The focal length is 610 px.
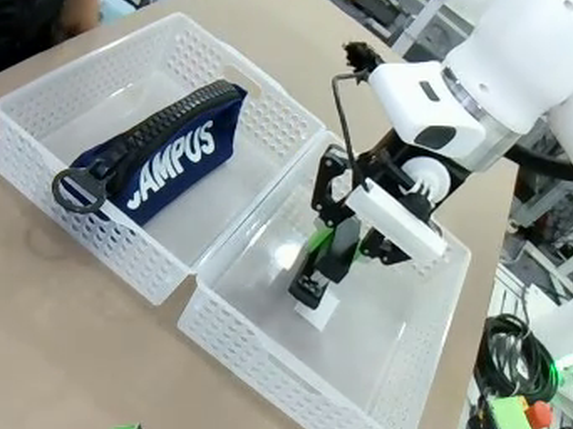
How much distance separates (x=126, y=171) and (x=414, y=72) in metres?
0.237

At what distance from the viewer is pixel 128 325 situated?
0.473 m

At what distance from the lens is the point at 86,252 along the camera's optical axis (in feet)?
1.622

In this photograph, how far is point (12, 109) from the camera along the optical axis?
46.6cm

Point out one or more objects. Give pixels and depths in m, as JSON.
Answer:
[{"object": "pouch", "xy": [158, 153], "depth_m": 0.524}, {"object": "stapler", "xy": [317, 287], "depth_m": 0.557}]

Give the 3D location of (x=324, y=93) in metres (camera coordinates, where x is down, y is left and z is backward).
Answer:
(-0.173, -0.054, -0.855)

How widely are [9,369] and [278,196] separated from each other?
1.007 ft

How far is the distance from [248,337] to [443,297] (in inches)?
9.79

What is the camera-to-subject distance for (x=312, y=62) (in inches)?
35.34

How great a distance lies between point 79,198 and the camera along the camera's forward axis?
43.9cm

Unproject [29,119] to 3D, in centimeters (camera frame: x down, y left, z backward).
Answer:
(-8.6, 22.4, -49.9)

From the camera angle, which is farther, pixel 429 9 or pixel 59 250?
pixel 429 9

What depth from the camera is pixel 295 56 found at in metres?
0.884

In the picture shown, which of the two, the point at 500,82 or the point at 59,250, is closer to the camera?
the point at 500,82

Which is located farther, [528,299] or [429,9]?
[429,9]

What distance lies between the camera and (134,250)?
460mm

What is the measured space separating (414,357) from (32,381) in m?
0.344

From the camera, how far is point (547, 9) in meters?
0.385
